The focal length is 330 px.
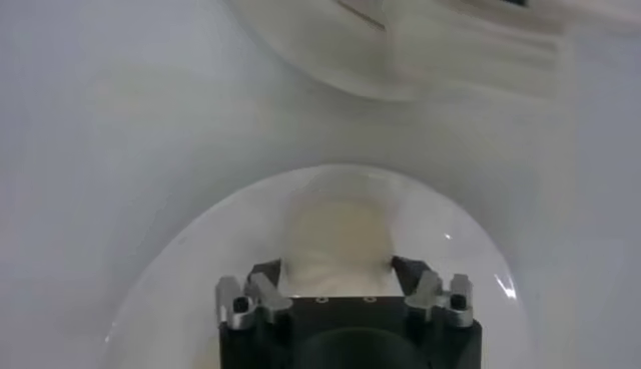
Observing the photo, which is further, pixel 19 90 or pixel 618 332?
pixel 618 332

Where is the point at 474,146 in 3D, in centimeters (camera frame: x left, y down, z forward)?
(-12.9, -3.7, 28.0)

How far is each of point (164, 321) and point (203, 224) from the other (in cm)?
6.5

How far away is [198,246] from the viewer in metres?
0.217

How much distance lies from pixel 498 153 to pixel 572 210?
9.4 centimetres

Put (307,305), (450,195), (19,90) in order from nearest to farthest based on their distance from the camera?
(307,305) < (19,90) < (450,195)

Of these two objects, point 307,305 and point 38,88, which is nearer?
point 307,305

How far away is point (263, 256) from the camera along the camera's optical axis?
0.226 meters

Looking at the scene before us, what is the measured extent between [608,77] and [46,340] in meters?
0.507

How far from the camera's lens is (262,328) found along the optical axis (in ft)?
0.483

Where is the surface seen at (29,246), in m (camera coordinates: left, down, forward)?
(0.181, 0.034, 0.201)

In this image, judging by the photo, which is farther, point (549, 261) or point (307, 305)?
point (549, 261)

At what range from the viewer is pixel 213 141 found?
0.230m

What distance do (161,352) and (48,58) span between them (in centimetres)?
20.2

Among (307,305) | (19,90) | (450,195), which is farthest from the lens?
(450,195)

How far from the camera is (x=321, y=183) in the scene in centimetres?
23.8

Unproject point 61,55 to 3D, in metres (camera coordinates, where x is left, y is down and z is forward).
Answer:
(0.170, -0.088, 0.213)

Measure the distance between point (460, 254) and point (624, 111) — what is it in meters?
0.235

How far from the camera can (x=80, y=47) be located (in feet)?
0.707

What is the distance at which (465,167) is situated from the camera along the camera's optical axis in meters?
0.277

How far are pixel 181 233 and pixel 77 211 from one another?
65mm

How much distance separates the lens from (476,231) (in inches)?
10.52

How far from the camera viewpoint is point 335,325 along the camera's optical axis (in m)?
0.147
